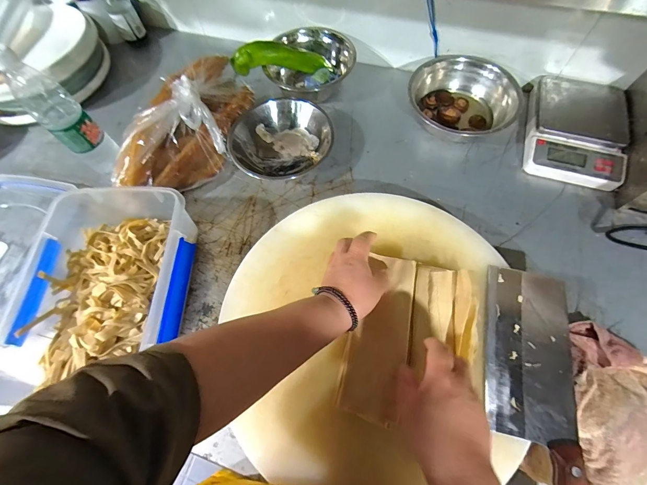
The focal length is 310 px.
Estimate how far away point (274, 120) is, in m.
0.537
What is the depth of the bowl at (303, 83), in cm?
64.9
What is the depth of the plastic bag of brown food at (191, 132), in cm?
55.8
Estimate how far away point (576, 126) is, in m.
0.543
